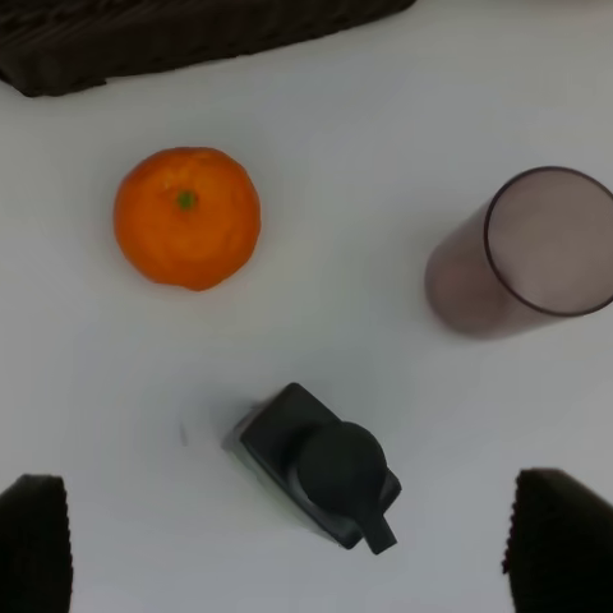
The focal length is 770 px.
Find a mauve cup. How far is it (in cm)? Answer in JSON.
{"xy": [542, 256], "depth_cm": 36.5}
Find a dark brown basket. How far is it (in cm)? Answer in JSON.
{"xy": [54, 47], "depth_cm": 35.5}
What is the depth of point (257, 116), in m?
0.442
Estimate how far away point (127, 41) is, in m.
0.377
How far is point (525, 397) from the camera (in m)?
0.426
